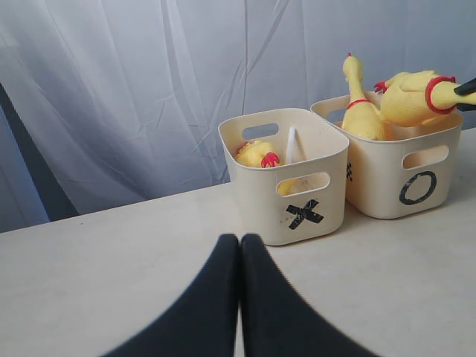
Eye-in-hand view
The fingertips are 11.3 in off the table.
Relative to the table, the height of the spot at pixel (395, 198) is 2.0 in.
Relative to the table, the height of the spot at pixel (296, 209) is 2.7 in.
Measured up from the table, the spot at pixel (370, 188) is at 2.5 in.
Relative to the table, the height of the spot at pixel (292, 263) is 0.0 in.
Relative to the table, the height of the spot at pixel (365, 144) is 5.5 in.
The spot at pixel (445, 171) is 3.1 in above the table.
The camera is 14.4 in above the table.
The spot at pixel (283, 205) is 3.2 in above the table.
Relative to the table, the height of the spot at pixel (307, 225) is 1.3 in.
